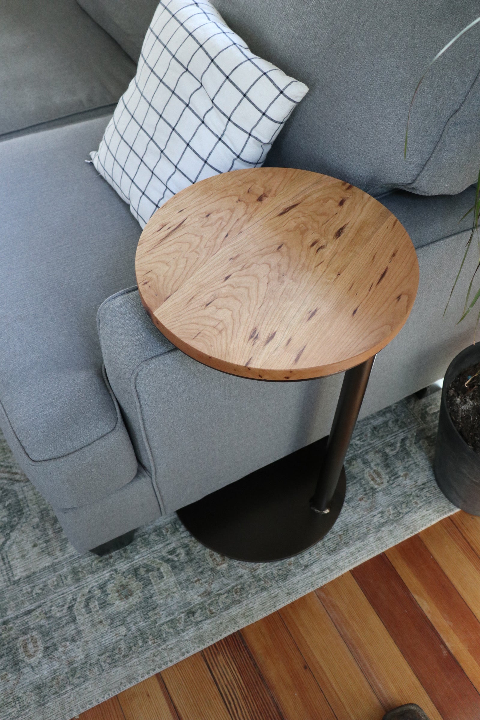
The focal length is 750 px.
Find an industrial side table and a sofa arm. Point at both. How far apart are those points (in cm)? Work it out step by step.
Industrial side table: pixel (279, 326), depth ≈ 112.2 cm
Sofa arm: pixel (201, 409), depth ≈ 129.6 cm
Offset across the image ≈ 18.5 cm
Depth offset = 129.6 - 112.2 = 17.4 cm
Distance = sqrt(offset across the image^2 + depth offset^2) = sqrt(18.5^2 + 17.4^2) = 25.4 cm
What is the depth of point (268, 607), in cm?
152.9
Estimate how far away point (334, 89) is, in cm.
133.8
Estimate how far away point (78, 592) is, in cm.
154.2
